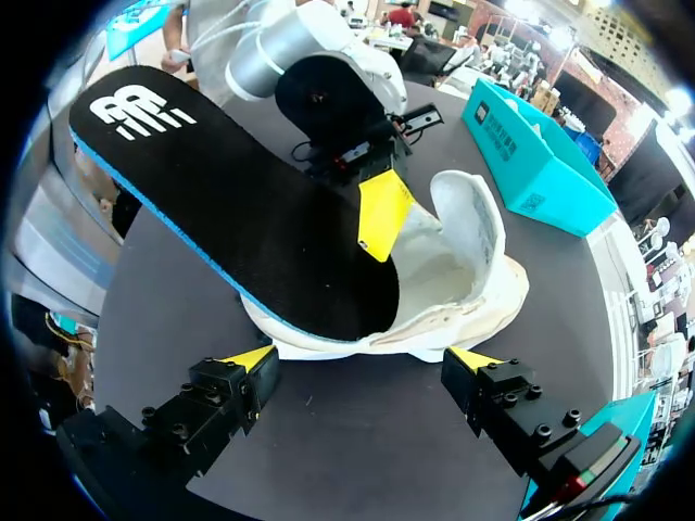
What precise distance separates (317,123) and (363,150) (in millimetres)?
44

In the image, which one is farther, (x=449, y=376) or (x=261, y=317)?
(x=261, y=317)

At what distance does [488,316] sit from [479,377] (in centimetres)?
13.3

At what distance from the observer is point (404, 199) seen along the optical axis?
0.402ft

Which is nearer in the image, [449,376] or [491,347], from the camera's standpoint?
[449,376]

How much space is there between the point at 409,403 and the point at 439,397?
3.3cm

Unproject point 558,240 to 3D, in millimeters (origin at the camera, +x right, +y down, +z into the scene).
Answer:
(403, -55, 340)

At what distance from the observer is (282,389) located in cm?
18.6

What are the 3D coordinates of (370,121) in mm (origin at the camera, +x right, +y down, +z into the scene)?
(6, -105, 141)

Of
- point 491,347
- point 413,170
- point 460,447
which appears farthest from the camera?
point 413,170

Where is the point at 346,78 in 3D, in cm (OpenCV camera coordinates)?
(-1.1, -13.0, 11.8)

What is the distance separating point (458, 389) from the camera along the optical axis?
86 millimetres

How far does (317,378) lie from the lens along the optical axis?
7.72 inches

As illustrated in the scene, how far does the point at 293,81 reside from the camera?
11.7 centimetres

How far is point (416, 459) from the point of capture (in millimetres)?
167

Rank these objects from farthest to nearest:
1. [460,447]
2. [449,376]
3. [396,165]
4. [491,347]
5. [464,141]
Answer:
[464,141] > [491,347] > [460,447] > [396,165] > [449,376]

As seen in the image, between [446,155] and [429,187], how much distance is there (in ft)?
0.390

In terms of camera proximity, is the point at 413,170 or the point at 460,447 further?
the point at 413,170

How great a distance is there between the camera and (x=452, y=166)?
1.204 feet

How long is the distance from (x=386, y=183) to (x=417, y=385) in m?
0.191

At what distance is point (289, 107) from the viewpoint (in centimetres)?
13.5

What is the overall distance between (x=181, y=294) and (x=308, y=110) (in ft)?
0.781

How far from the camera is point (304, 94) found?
0.414 feet
